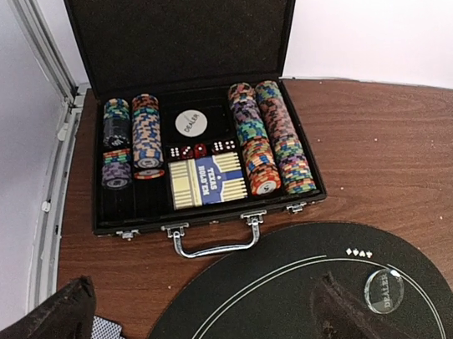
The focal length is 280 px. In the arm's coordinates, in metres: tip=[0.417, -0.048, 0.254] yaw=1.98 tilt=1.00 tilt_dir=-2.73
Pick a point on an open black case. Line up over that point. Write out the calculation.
Open black case: at (175, 19)
Going straight down, the gripper lands at: (207, 306)
Error right in the image ≈ -0.037 m
Error up in the image ≈ 0.319 m
Image right, in the arm's axes = (cos(yaw), sin(yaw)) = (cos(1.98), sin(1.98)) = (-0.398, 0.917)
Image up, in the arm's axes = (-sin(yaw), cos(yaw)) = (-0.917, -0.398)
Move = error right × image right + error up × image up = -0.037 × (-0.398, 0.917) + 0.319 × (-0.917, -0.398) = (-0.278, -0.161) m
Target = tip + move = (0.417, -0.048) + (-0.278, -0.161) = (0.139, -0.209) m
Distance to move = √((-0.278)² + (-0.161)²) = 0.321 m
Lined up already (within 0.02 m)? 0.321 ≥ 0.02, so no
